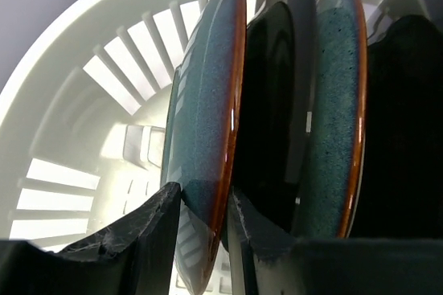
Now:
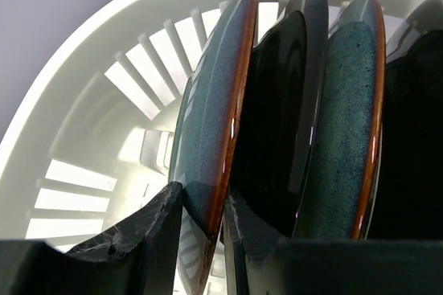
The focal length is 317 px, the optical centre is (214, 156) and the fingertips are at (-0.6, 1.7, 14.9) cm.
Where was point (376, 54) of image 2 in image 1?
[358, 37]
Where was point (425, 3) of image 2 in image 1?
out of view
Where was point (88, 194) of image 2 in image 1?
[71, 193]
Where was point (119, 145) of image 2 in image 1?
[100, 142]
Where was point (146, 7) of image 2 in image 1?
out of view
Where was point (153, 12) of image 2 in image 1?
[131, 3]
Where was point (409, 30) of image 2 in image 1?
[382, 17]
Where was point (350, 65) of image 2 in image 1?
[333, 49]
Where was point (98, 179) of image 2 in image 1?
[81, 177]
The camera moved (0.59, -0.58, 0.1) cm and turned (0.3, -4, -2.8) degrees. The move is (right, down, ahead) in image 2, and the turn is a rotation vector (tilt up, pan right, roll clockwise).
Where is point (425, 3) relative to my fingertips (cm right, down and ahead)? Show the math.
In image 1: out of view, so can't triangulate
Estimated depth: about 17.5 cm
Right of the camera: about 11.8 cm
Down from the camera: about -8.6 cm
From the fingertips = (right, down, depth) - fingertips = (11.8, -8.6, 17.5) - (-0.6, 1.7, 14.9) = (12.4, -10.3, 2.6) cm
If I closed now, would that point be between the fingertips? no
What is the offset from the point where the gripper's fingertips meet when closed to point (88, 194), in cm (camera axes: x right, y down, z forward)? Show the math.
In image 1: (71, 193)
Lens distortion: small
Without the rotation = (71, 193) rotated by (-0.3, 4, 2.8) degrees = (95, 187)
Shift in x = 95 - 88 = 7 px, too small to triangulate
Estimated depth: about 28.1 cm
Right of the camera = (x - centre x) * depth / focal length = (88 - 214) * 28.1 / 317 = -11.2 cm
Down from the camera = (y - centre y) * depth / focal length = (194 - 156) * 28.1 / 317 = 3.4 cm
From the fingertips = (right, down, depth) - fingertips = (-11.2, 3.4, 28.1) - (-0.6, 1.7, 14.9) = (-10.6, 1.7, 13.2) cm
If I closed now, would that point be between the fingertips? no
